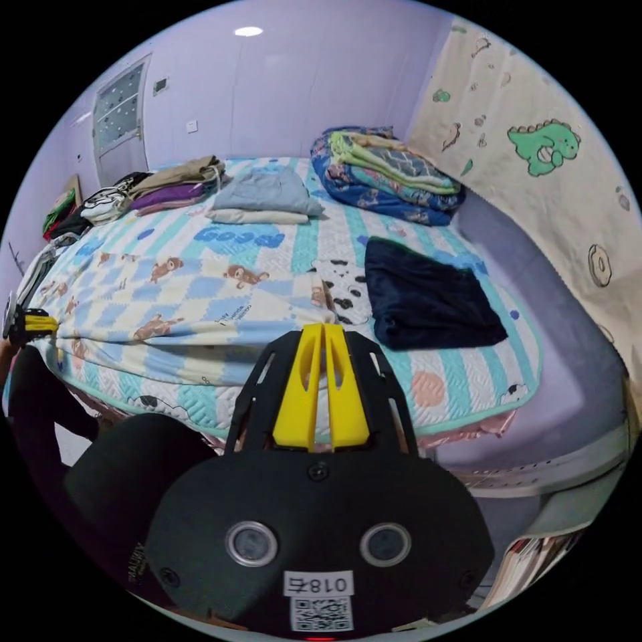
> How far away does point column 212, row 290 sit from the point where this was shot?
0.329 m
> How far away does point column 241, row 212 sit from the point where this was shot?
0.482 m
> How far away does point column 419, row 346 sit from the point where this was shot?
0.324 m
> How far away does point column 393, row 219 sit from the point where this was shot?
0.673 m
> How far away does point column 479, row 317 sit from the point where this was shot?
0.374 m
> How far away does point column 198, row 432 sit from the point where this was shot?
0.258 m
